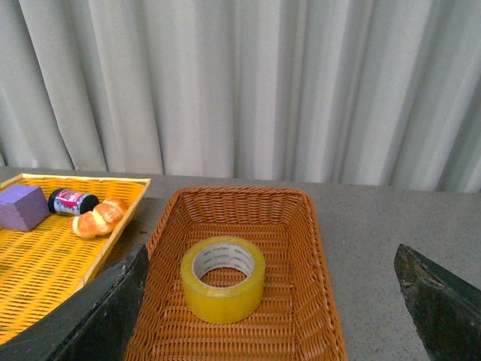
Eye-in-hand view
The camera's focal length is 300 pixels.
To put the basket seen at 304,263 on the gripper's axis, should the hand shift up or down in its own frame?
Down.
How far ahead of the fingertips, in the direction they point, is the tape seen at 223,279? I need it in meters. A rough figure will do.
0.23 m.
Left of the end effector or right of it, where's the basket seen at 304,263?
Right.
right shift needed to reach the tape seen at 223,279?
Nope.
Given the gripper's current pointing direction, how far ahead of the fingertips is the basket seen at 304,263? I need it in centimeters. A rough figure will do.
23 cm.
